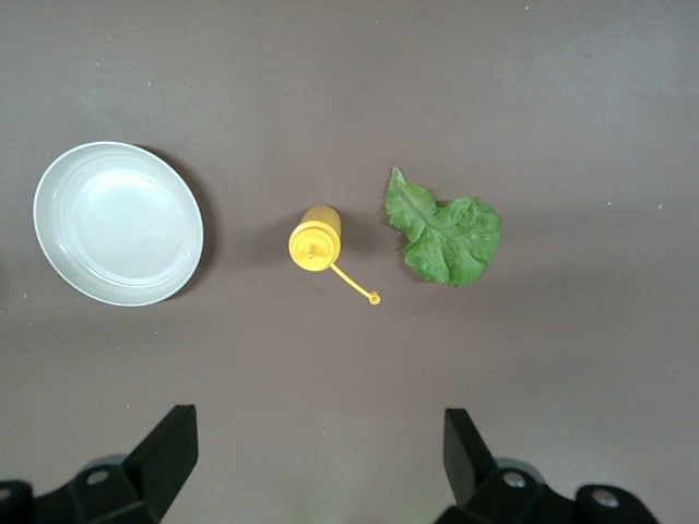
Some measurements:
1. Suppose the robot picks up the leaf, then the yellow squeeze bottle at (314, 240). Which way does its hand move between the picks, left or right?
Left
2. To slide the yellow squeeze bottle at (314, 240) until it touches the leaf, which way, right or left, must the yellow squeeze bottle at (314, 240) be pushed as seen in the image?
Right
